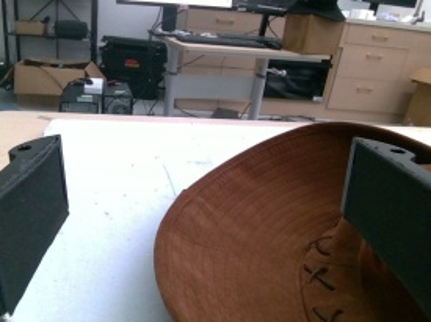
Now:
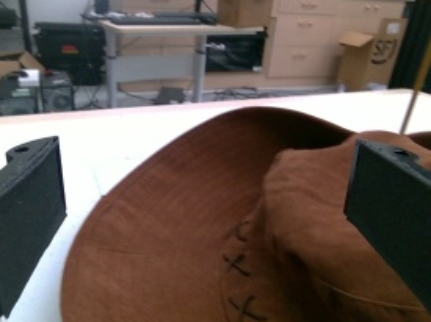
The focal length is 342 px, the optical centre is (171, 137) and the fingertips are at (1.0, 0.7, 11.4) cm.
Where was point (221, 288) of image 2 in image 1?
[303, 297]
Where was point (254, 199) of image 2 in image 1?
[333, 216]
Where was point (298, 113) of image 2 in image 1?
[389, 132]
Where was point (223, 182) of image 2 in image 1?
[300, 195]
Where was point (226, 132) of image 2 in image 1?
[306, 145]
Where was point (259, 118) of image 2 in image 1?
[342, 134]
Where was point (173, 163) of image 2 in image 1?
[250, 169]
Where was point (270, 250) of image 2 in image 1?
[357, 267]
